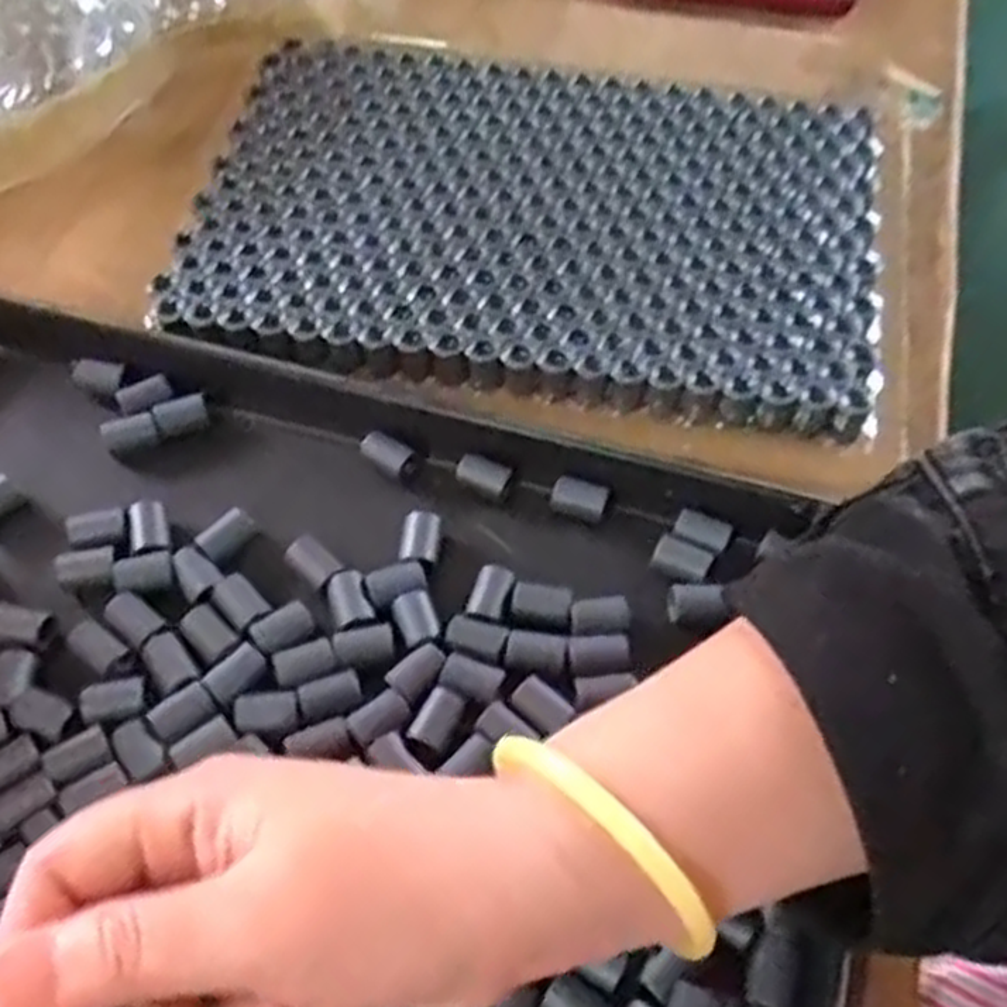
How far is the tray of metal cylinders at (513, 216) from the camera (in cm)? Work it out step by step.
Endpoints: (192, 206), (879, 302)
Real span ≈ 30.2 cm
Span in the image = √((879 − 192)² + (302 − 206)²) = 694 px
Focal length ≈ 1010 px
Distance = focal length × real span / span in the image = 1010 × 30.2 / 694 = 44.0 cm
